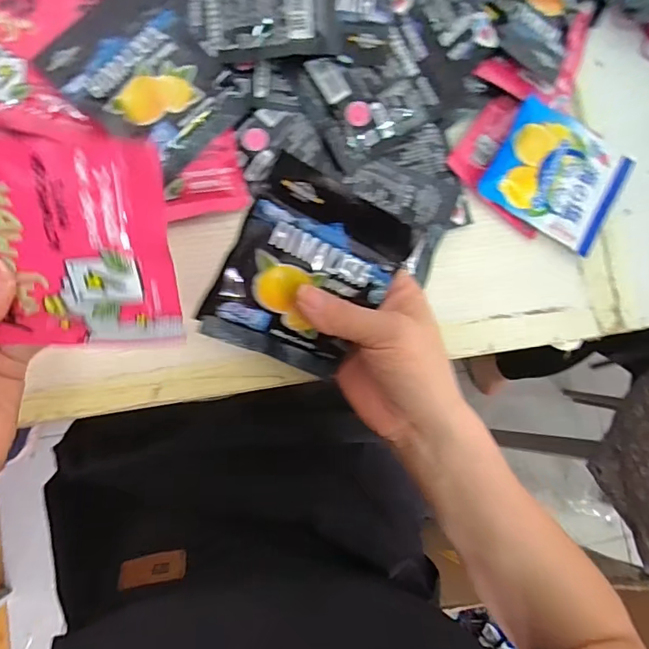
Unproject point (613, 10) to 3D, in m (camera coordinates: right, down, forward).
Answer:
(0.240, -0.260, 0.407)

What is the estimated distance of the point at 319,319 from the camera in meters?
0.253

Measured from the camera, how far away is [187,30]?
12.35 inches

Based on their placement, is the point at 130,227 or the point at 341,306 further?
the point at 341,306

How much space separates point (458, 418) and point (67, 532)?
34.3 centimetres

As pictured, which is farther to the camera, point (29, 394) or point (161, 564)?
point (161, 564)

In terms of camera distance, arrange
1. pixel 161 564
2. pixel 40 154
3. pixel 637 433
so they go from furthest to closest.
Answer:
pixel 637 433 > pixel 161 564 > pixel 40 154

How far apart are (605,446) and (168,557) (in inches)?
26.94

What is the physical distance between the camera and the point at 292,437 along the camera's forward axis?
37.1 cm

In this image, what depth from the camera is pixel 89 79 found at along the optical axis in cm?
29.8

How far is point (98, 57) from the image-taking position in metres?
0.301

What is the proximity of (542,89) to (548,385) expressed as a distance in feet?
2.784

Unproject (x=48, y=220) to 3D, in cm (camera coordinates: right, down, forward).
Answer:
(-10.7, -4.0, 18.0)

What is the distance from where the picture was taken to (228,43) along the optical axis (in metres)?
0.313

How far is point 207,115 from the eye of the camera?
0.316m

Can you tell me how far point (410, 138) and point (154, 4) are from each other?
0.191 meters

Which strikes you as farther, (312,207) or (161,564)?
(161,564)

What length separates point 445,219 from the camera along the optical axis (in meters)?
0.344

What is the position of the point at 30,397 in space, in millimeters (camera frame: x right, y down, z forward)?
(-184, 46, 286)

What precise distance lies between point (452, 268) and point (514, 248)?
0.175ft

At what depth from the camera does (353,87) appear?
328 millimetres

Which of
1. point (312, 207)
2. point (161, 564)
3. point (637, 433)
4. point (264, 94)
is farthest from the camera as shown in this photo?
point (637, 433)

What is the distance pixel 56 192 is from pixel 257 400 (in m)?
0.225
